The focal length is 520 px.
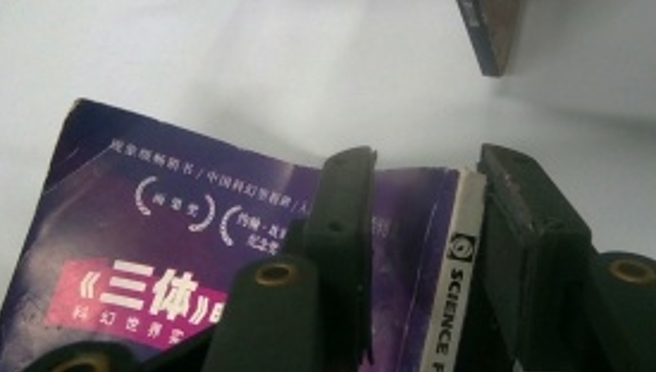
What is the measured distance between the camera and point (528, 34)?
16.3cm

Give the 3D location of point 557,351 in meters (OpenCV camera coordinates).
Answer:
(0.034, 0.025, 0.075)

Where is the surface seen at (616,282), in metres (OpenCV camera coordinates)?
(0.037, 0.013, 0.065)

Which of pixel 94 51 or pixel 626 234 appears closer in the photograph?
pixel 626 234

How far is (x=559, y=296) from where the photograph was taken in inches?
2.85

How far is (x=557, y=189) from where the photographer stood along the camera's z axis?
80 millimetres

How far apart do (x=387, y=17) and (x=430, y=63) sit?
3.2 centimetres

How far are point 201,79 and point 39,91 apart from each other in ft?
0.492

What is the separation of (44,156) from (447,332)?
11.33 inches

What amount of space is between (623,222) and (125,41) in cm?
27.7

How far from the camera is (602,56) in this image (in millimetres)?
147

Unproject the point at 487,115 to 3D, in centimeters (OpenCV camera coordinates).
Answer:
(5.2, -2.3, 16.3)

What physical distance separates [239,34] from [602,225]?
18.2cm

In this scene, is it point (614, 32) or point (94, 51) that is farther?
point (94, 51)

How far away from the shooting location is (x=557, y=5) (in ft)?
0.527

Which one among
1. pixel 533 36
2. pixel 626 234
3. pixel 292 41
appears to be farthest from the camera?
pixel 292 41

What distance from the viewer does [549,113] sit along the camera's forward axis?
151 mm

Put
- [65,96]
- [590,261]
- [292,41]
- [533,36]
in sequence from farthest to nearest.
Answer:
[65,96] → [292,41] → [533,36] → [590,261]

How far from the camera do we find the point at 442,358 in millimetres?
87

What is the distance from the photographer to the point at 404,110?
0.181m

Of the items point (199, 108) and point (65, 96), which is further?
point (65, 96)

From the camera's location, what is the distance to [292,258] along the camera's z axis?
0.243 feet

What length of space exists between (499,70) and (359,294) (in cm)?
11.0
